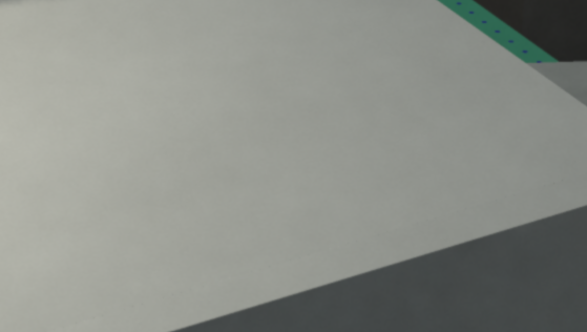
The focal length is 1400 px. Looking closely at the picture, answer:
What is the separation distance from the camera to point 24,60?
1.229ft

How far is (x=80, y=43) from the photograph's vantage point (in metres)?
0.383

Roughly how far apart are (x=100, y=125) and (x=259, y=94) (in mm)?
42

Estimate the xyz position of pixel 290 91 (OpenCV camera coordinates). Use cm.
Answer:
(-0.1, -1.9, 36.0)

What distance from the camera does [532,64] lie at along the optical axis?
0.938 metres

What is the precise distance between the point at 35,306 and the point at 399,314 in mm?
78

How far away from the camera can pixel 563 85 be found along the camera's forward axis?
913 millimetres

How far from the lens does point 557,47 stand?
206.3cm

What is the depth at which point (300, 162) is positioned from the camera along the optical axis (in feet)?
1.084

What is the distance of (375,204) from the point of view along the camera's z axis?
1.034ft

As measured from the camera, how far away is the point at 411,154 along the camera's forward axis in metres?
0.333

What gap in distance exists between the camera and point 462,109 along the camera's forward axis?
1.155ft

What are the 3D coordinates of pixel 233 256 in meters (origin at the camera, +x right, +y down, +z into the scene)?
(-0.013, 0.019, 0.298)

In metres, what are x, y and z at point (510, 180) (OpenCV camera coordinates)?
(0.050, 0.003, 0.324)
